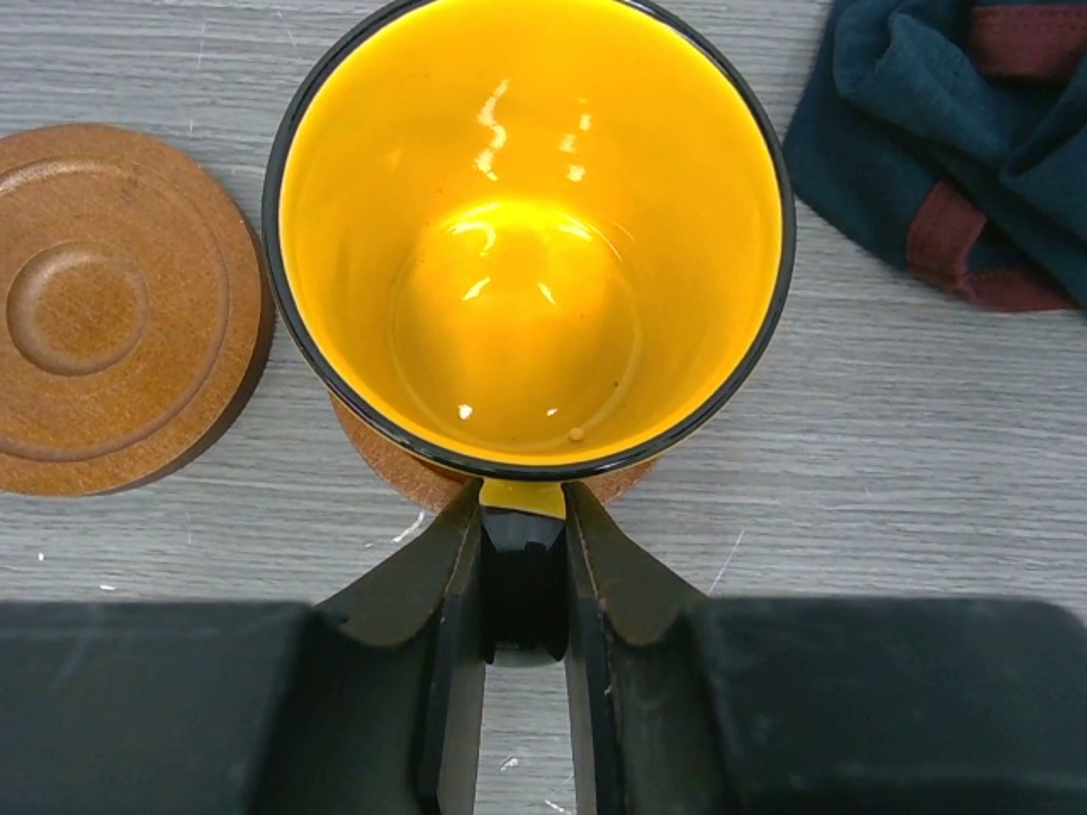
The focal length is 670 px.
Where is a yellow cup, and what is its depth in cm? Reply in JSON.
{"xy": [530, 233], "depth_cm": 15.2}
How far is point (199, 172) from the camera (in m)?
0.196
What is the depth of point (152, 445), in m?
0.186
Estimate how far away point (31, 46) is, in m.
0.211
